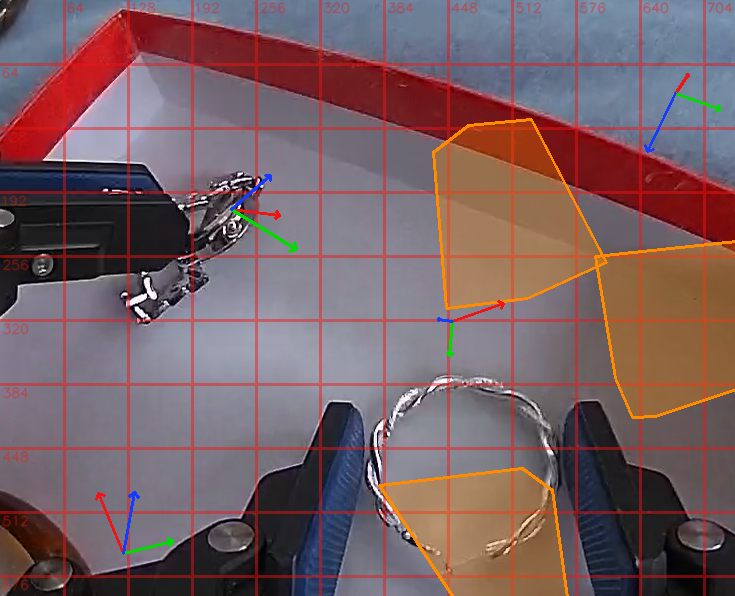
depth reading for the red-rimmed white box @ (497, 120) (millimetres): 116
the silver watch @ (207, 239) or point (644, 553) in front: point (644, 553)
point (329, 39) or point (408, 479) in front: point (408, 479)
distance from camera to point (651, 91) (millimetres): 148
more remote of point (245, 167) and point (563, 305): point (245, 167)
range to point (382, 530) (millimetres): 117
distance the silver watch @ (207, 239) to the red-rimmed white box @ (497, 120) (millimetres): 74
